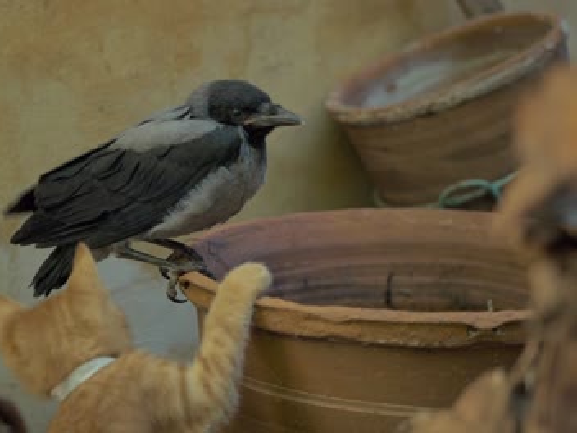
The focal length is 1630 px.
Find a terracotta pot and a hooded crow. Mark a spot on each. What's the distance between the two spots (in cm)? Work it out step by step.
Terracotta pot: at (446, 105), depth ≈ 217.2 cm
Hooded crow: at (154, 182), depth ≈ 172.1 cm
Offset in the image plane ≈ 39.5 cm
Depth offset = 217.2 − 172.1 = 45.1 cm
Distance = √(offset in the image plane² + depth offset²) = √(39.5² + 45.1²) = 60.0 cm
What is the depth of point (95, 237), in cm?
172.4
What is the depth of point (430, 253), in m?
1.679
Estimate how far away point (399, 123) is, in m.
2.218
